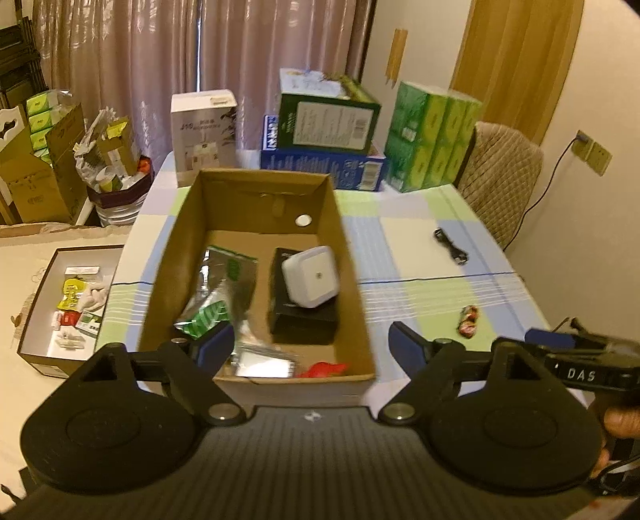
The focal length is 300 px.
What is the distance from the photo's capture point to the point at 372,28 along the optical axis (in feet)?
3.772

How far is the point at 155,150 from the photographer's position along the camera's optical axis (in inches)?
58.02

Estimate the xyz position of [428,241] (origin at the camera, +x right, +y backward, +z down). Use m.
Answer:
(0.243, -0.594, -0.024)

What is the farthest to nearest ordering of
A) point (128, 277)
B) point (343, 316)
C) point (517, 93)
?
point (517, 93) → point (128, 277) → point (343, 316)

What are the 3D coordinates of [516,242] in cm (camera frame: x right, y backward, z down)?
(85.7, -104.4, -4.4)

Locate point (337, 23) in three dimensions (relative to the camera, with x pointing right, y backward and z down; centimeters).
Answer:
(12.3, -113.3, -112.0)

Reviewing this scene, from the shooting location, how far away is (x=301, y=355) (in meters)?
0.374

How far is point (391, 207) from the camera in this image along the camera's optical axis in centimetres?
66.3

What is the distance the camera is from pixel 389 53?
1.015 m

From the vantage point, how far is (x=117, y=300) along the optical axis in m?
0.388

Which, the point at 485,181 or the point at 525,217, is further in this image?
the point at 525,217

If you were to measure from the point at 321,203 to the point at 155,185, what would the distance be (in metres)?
0.390

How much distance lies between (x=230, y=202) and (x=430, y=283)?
14.96 inches

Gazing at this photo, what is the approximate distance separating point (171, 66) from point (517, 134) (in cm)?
158.9

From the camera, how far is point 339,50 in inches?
48.54

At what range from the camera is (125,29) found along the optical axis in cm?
96.0

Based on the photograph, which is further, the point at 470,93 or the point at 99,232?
the point at 99,232

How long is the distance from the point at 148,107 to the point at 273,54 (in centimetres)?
72.7

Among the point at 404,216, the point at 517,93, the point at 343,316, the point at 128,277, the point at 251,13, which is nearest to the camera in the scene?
the point at 343,316

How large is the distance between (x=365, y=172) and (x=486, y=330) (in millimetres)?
422

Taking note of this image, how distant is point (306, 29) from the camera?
3.833ft

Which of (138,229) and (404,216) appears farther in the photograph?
(404,216)

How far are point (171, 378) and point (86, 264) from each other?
85.6 cm
